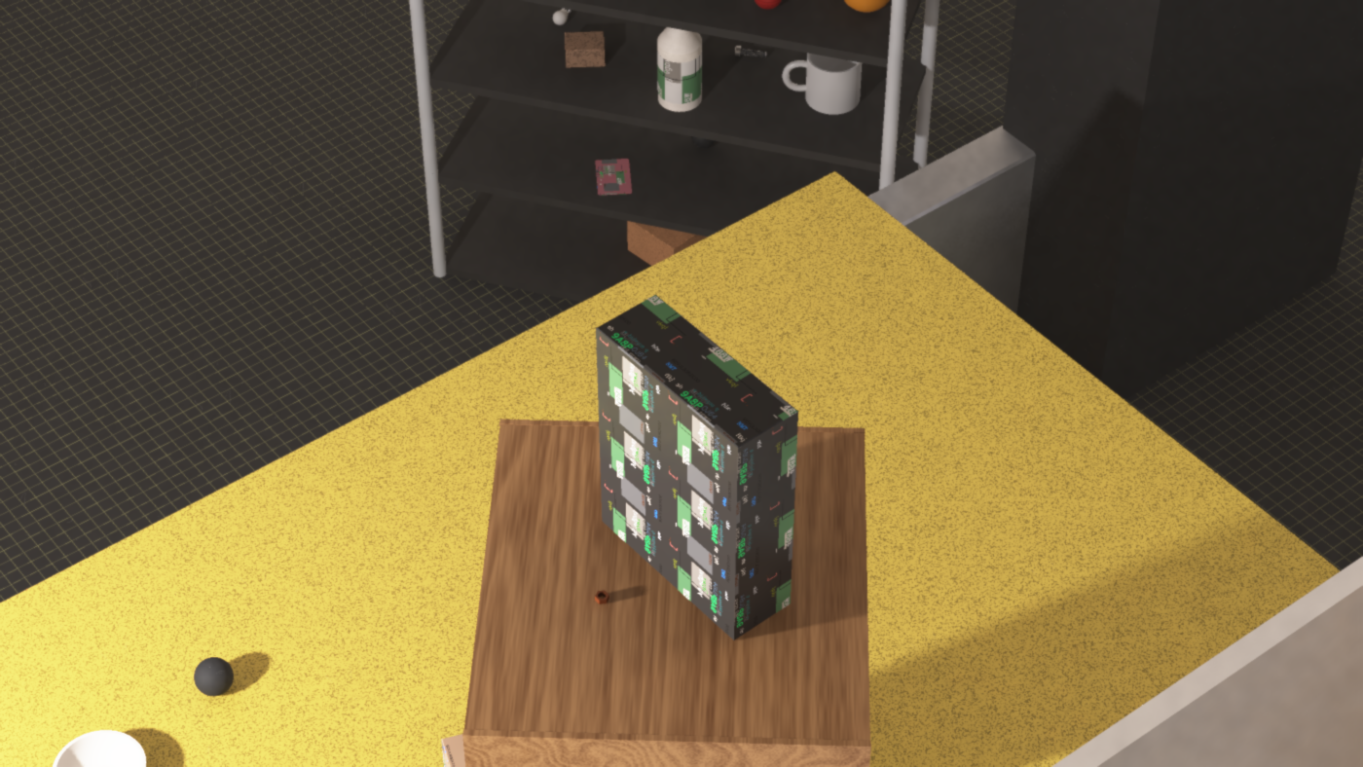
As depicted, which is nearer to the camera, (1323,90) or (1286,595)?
(1286,595)

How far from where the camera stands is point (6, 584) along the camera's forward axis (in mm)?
3909

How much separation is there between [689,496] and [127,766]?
35.23 inches

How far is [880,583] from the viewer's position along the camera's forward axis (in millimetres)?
2788

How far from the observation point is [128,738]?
2.605 metres

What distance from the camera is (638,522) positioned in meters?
2.059

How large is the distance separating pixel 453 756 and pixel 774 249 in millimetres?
956

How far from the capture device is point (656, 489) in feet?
6.583

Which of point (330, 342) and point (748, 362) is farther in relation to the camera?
point (330, 342)

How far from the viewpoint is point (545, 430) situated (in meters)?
2.183

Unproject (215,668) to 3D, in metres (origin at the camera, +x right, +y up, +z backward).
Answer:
(-0.467, -0.285, -2.658)

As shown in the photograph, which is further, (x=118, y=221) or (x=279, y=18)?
(x=279, y=18)

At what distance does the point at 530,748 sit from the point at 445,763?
0.488 m

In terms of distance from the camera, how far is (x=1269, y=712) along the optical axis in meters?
2.054

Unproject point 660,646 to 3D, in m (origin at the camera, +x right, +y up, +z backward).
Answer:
(-0.016, -0.200, -2.020)

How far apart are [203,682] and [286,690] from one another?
0.279 ft

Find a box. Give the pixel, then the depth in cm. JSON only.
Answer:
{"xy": [696, 464], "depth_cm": 193.6}

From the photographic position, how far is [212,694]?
8.739 feet
